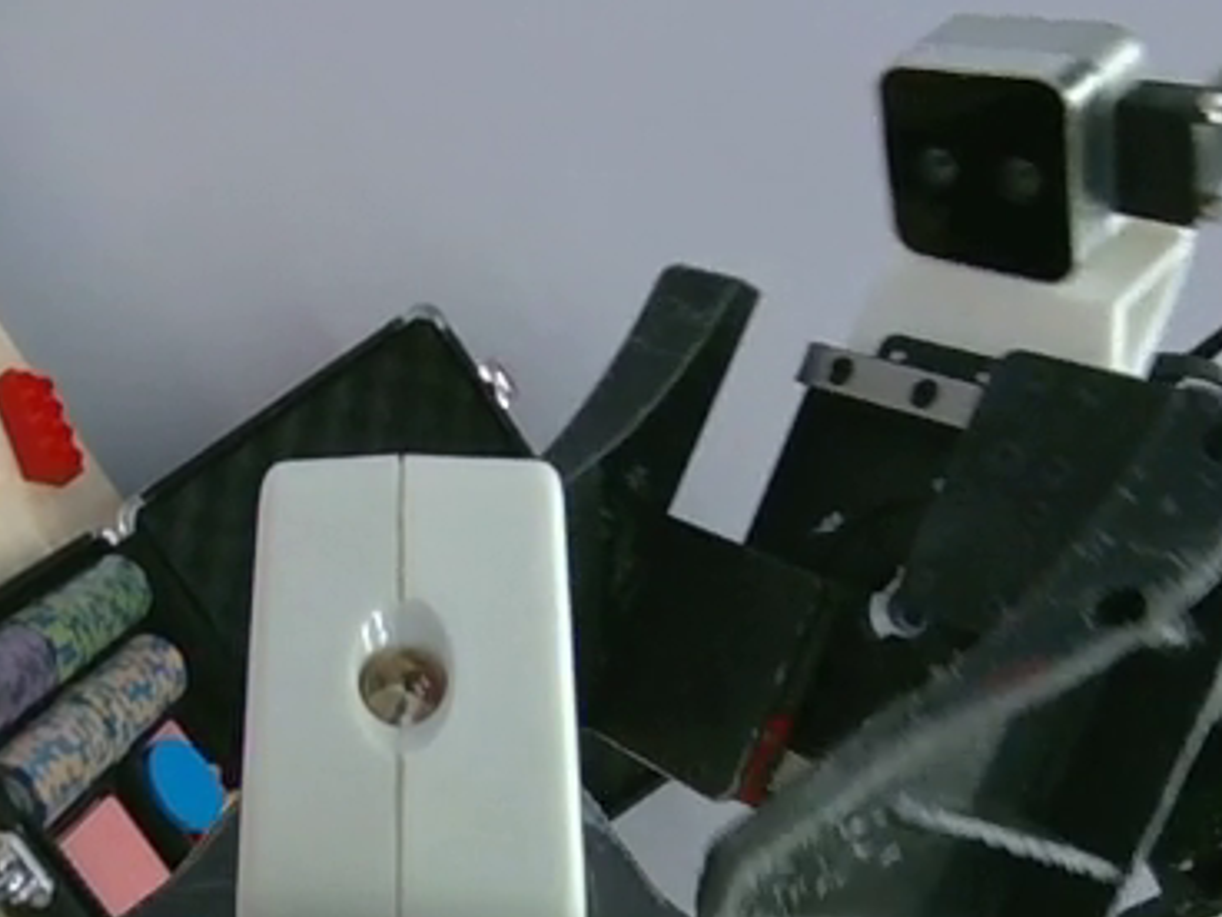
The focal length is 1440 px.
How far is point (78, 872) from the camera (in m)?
0.62
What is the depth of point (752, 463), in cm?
84.3
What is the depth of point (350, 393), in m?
0.78
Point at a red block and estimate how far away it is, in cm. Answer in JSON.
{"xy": [28, 403], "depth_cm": 80.1}
